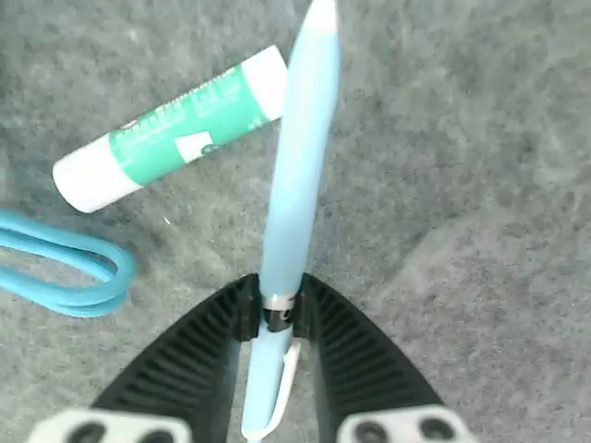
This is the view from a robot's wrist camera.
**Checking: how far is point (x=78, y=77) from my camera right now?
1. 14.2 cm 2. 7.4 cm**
1.

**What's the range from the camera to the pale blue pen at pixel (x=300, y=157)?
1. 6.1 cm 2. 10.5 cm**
2.

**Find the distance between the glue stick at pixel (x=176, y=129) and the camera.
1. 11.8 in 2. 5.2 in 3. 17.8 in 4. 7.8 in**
2.

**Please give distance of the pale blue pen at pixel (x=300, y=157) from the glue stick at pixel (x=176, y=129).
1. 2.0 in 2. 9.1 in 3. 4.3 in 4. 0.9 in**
1.

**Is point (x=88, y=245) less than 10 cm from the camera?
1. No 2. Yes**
1.

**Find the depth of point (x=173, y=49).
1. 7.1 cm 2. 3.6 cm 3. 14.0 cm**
3.

